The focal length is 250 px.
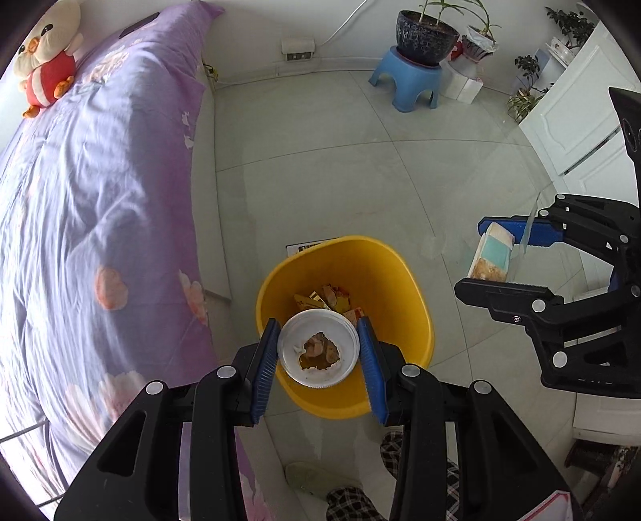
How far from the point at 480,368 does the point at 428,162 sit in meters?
0.763

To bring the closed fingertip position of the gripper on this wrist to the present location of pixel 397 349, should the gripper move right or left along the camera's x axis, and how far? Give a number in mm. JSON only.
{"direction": "right", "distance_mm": 32}

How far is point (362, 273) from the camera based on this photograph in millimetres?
429

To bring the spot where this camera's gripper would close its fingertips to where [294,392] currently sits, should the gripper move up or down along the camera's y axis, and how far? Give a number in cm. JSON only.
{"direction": "down", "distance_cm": 11.9}

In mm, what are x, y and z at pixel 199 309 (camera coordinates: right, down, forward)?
(-144, 55, 268)

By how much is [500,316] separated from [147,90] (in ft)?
1.615

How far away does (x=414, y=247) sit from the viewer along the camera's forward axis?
722mm

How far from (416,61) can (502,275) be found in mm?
1022

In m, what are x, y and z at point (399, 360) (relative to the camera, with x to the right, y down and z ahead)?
(0.031, 0.037, 0.085)

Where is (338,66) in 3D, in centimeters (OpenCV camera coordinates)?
(9.4, -95.5, 90.9)

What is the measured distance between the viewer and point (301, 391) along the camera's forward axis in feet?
0.932

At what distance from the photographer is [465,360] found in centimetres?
64.2

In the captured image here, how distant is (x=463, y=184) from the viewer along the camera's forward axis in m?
0.801

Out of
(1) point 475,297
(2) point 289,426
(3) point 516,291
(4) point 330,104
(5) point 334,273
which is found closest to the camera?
(3) point 516,291

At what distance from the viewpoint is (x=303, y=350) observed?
11.6 centimetres

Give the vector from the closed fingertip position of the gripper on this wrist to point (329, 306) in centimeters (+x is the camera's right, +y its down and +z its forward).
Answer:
(2.2, 5.4, 36.8)

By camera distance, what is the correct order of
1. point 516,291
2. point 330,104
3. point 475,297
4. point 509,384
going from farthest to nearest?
1. point 330,104
2. point 509,384
3. point 475,297
4. point 516,291

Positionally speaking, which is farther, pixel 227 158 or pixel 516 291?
pixel 227 158

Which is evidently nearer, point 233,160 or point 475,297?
point 475,297

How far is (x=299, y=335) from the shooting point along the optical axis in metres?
0.118

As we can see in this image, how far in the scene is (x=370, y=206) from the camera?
2.452ft

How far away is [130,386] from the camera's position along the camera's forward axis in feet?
0.524

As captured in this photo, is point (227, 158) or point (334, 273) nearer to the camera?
point (334, 273)

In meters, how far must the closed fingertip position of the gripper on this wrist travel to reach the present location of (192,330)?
0.186

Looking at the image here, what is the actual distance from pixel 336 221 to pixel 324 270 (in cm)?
34.1

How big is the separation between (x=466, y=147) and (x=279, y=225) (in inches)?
34.47

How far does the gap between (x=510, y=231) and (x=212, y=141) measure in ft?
3.012
